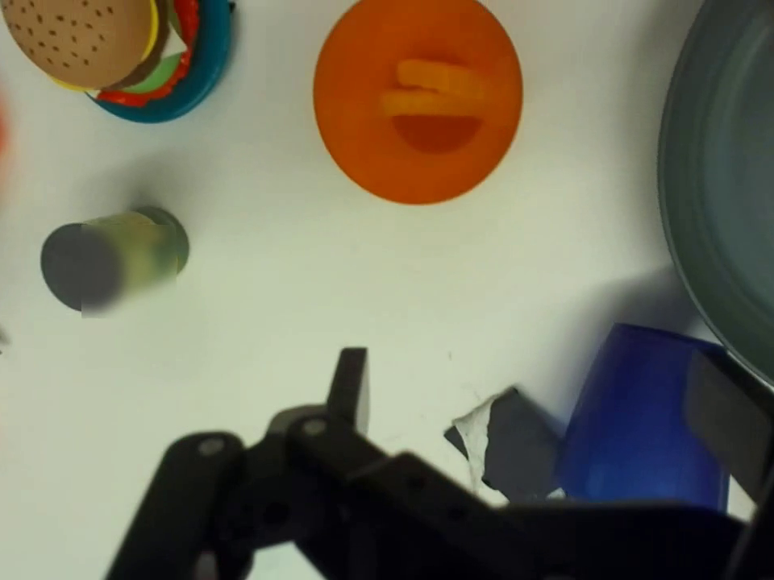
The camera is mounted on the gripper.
The small can at (112, 254) is at a depth of 27.7 centimetres.
Ranking the blue cup at (631, 457) and the blue saucer at (169, 107) by depth, the farther comes out as the blue saucer.
The actual distance between the blue cup at (631, 457) and the toy burger at (130, 51) is close to 28.3 centimetres.
The real width of the small can at (112, 254) is roughly 4.1 centimetres.
